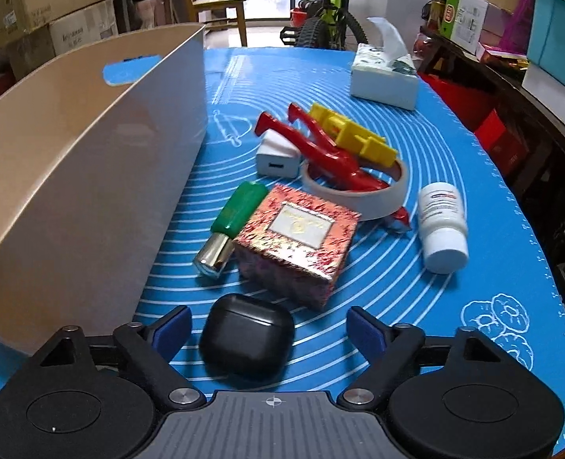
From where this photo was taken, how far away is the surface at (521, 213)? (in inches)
9.5 inches

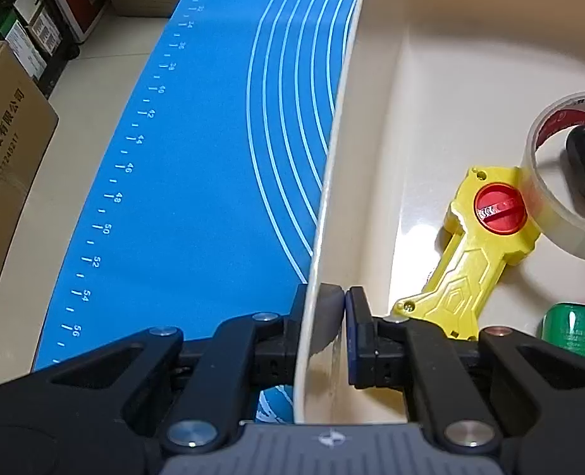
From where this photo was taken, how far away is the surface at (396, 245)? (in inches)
8.9 inches

